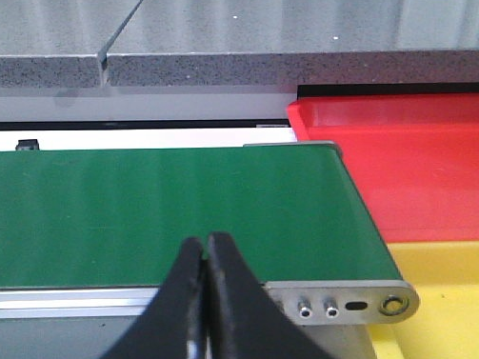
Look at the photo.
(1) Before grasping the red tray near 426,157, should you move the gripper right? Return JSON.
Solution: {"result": true}
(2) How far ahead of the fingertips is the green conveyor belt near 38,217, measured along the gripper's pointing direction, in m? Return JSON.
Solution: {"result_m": 0.171}
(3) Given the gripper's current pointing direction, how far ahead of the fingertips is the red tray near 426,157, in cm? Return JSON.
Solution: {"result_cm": 36.1}
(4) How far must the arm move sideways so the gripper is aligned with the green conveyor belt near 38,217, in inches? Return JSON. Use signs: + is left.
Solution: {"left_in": 4.4}
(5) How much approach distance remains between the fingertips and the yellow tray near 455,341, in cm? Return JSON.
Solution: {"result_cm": 13.8}
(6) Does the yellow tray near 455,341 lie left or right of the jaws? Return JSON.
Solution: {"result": "right"}
